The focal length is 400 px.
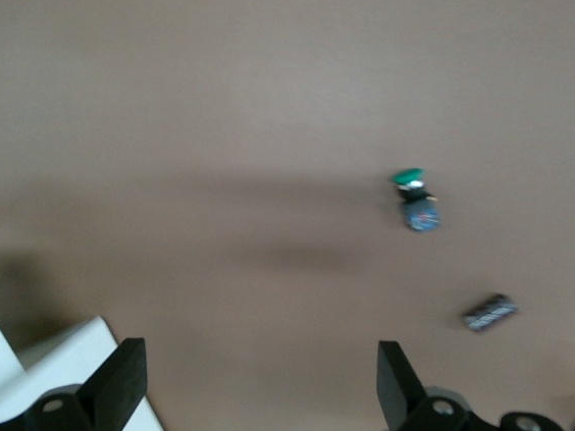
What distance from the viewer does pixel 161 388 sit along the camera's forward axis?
61.4 cm

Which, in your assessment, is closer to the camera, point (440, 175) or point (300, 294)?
point (440, 175)

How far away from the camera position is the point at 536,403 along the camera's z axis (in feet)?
1.869

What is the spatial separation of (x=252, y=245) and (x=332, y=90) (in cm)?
23.6

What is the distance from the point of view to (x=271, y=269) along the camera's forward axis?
0.562 meters

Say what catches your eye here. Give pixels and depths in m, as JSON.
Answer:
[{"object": "small dark cylinder", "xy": [488, 311], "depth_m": 0.526}]

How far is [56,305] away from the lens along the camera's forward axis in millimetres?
601

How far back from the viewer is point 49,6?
514mm

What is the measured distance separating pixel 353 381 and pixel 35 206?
53.2 cm

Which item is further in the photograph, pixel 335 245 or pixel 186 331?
pixel 186 331

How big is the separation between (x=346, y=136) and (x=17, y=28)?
46.3cm

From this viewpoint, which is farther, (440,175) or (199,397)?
(199,397)

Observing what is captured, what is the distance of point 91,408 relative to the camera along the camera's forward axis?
0.380 feet

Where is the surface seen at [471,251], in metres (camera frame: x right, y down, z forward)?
(0.251, 0.049, 0.534)

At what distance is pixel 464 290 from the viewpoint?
54.5cm

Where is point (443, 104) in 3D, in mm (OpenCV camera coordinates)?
(201, -143, 499)

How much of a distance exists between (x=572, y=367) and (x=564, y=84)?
392 millimetres

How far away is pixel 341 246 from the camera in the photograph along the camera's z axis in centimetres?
54.7
